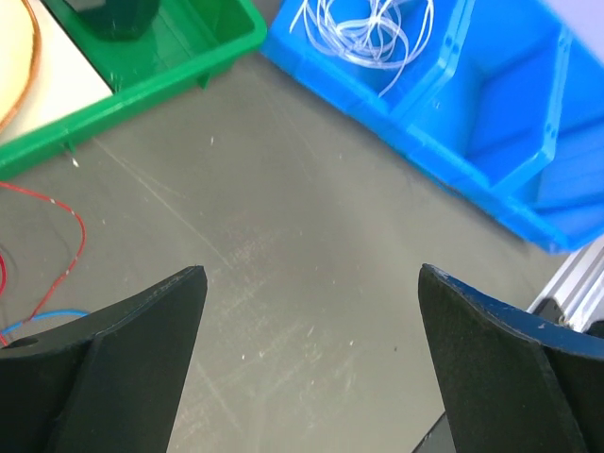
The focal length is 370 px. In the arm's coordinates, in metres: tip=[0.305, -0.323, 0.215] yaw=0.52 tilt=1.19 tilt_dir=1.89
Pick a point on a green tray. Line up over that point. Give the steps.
Green tray: pixel (195, 38)
Spot straight below the gripper: (211, 302)
Offset right in the image ≈ -0.037 m
Offset up in the image ≈ 0.247 m
Image right, in the arm's axes = (cos(yaw), sin(yaw)) = (cos(0.52), sin(0.52)) = (0.868, 0.497)
Image up, in the arm's axes = (-sin(yaw), cos(yaw)) = (-0.497, 0.868)
Move = offset right × image right + offset up × image up = -0.037 × (0.868, 0.497) + 0.247 × (-0.497, 0.868) = (-0.155, 0.196) m
Target = tip + move = (0.305, -0.323) + (-0.155, 0.196) = (0.150, -0.127) m
Distance to move = √((-0.155)² + 0.196²) = 0.250 m
Lined up already (within 0.02 m)? 0.250 ≥ 0.02, so no
